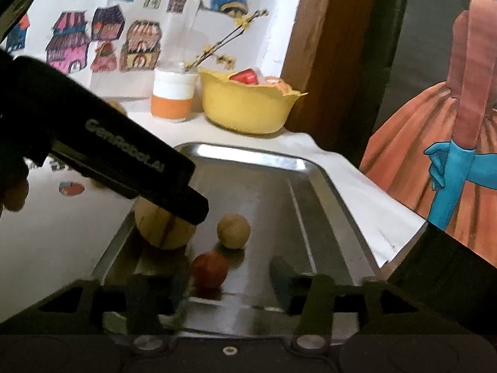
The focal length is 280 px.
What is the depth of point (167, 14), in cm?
43.5
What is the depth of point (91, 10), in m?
0.339
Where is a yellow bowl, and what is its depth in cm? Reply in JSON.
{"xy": [242, 108], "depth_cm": 46.6}
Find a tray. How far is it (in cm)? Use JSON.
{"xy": [296, 212], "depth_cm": 28.5}
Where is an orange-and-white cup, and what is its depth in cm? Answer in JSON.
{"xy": [174, 86], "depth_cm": 45.8}
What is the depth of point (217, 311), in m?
0.161
